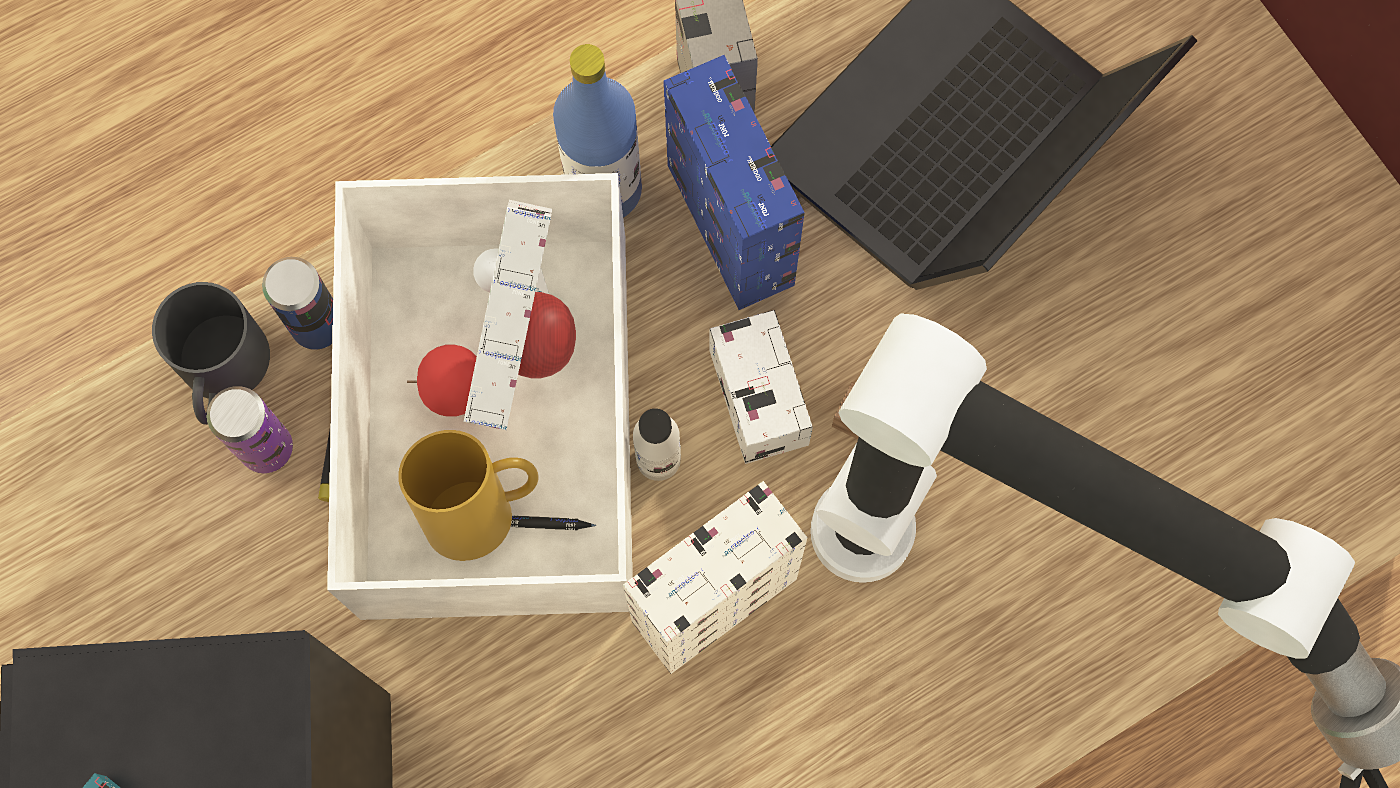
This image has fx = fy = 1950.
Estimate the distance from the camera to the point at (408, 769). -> about 1.83 m
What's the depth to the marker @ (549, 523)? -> about 1.87 m
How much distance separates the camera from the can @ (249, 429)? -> about 1.77 m
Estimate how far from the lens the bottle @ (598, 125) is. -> about 1.76 m
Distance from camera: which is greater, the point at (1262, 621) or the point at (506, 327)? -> the point at (506, 327)
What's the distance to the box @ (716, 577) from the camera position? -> about 1.66 m
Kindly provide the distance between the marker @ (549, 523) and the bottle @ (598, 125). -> about 0.39 m
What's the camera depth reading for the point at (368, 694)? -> about 1.72 m
